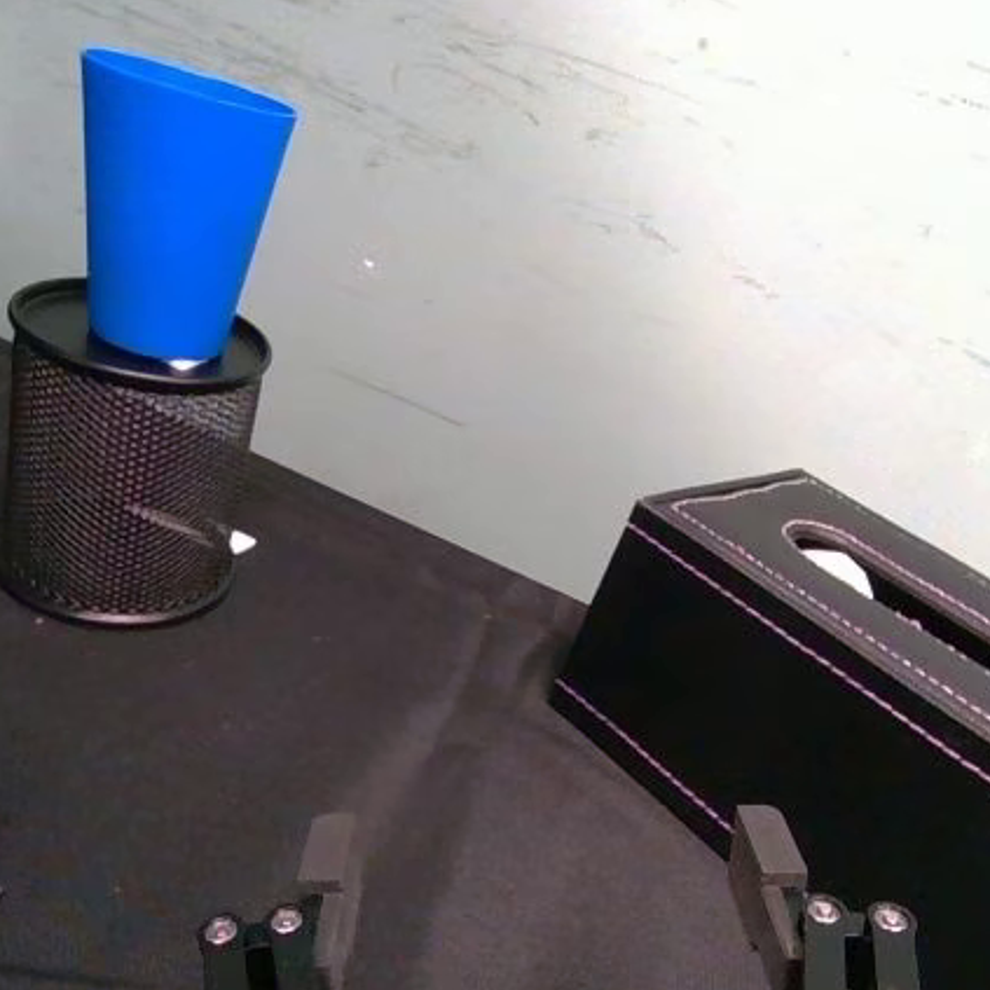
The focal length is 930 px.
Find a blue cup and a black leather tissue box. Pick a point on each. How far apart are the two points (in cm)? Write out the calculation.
Blue cup: at (186, 146), depth ≈ 25.9 cm
Black leather tissue box: at (972, 766), depth ≈ 25.3 cm
Gap across the image ≈ 28.0 cm
Depth gap = 25.9 − 25.3 = 0.6 cm
Total distance = √(gap across the image² + depth gap²) = √(28.0² + 0.6²) = 28.0 cm
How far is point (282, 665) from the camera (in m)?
0.337
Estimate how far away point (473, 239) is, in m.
0.666
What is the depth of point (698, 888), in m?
0.305
